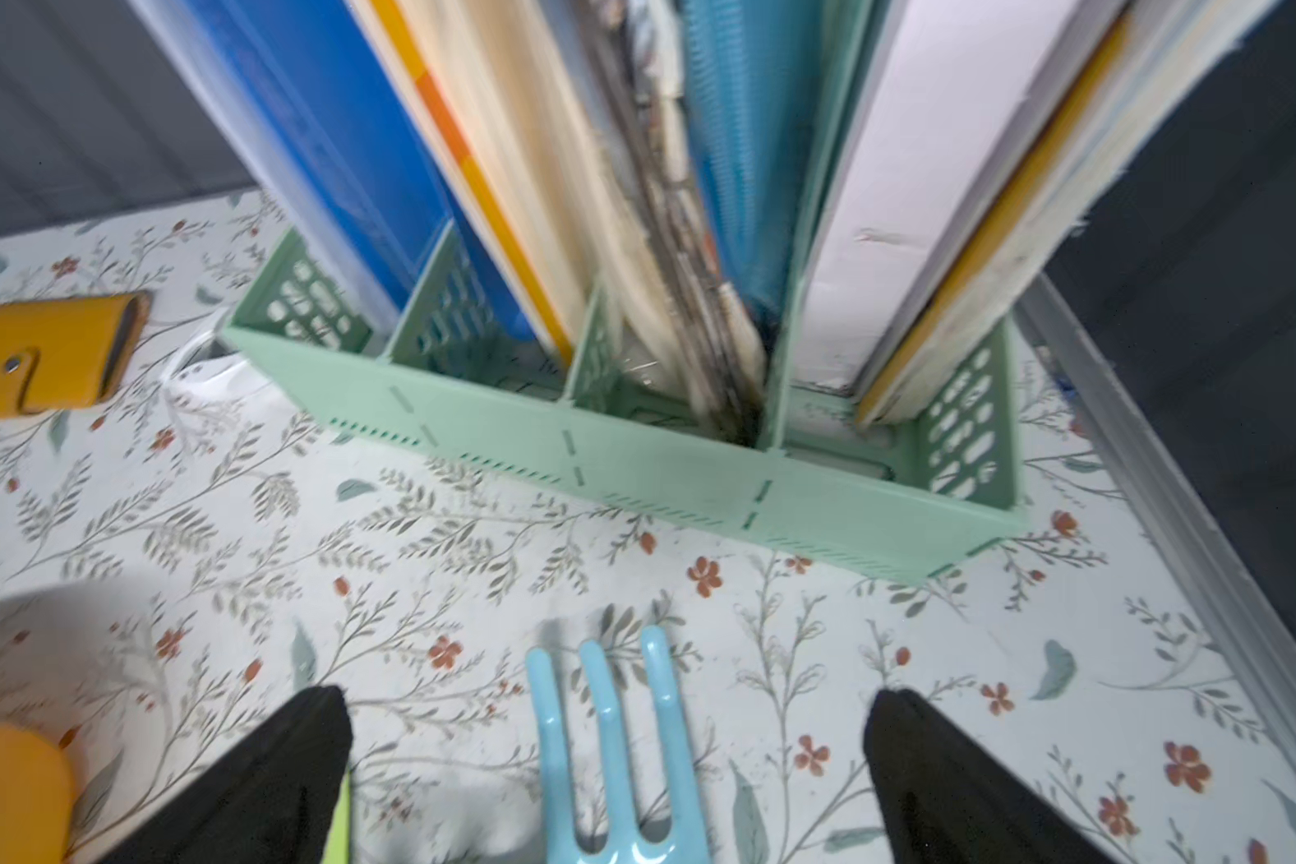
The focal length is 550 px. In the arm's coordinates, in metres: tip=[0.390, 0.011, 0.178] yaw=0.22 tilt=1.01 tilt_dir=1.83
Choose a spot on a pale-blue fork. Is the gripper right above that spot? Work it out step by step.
Pale-blue fork: pixel (614, 771)
Where the gripper would land: (643, 746)
Offset right in the image ≈ -0.012 m
Offset up in the image ≈ -0.010 m
Image right, in the arm's axes = (cos(yaw), sin(yaw)) = (cos(0.22), sin(0.22)) = (0.976, 0.218)
Image up, in the arm's axes = (-sin(yaw), cos(yaw)) = (-0.218, 0.976)
Move = offset right × image right + offset up × image up = -0.012 × (0.976, 0.218) + (-0.010) × (-0.218, 0.976) = (-0.010, -0.012) m
Goal = tip + move = (0.390, 0.011) + (-0.010, -0.012) = (0.380, -0.001) m
Length of the move = √((-0.010)² + (-0.012)²) = 0.016 m
Lined up (within 0.02 m)? 0.016 < 0.02, so yes
